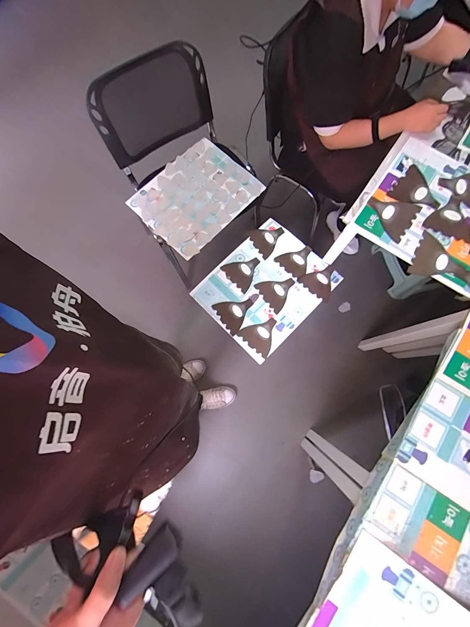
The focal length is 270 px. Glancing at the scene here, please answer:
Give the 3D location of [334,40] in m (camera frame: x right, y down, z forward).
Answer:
(0.290, -0.796, 0.788)

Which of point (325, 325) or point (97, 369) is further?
point (325, 325)

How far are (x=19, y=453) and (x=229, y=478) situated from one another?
4.089ft

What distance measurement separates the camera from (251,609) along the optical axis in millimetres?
1048

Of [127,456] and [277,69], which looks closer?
[127,456]

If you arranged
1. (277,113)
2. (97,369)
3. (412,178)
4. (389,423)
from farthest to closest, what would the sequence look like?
1. (389,423)
2. (277,113)
3. (412,178)
4. (97,369)

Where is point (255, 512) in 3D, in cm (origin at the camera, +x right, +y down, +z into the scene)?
(9.1, 87.7, 118.8)

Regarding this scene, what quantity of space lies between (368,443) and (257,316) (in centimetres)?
79.6

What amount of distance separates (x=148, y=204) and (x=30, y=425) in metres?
1.093

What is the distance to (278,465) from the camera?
4.076 feet

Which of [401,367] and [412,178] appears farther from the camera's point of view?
[401,367]

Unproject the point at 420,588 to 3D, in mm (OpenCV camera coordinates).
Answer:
(382, 565, 555)

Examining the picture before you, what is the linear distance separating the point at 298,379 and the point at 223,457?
52.0 centimetres

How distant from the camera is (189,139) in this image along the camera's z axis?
1.186 m

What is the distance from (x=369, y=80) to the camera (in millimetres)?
848

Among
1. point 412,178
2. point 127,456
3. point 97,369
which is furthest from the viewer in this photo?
point 412,178

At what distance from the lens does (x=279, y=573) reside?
1088mm

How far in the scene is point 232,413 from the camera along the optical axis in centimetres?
134.9

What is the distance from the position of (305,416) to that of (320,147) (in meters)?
1.159

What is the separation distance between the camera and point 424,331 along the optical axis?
923 millimetres

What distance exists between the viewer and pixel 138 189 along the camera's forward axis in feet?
3.872

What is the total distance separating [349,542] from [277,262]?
2.782 feet

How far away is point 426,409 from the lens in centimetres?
65.0
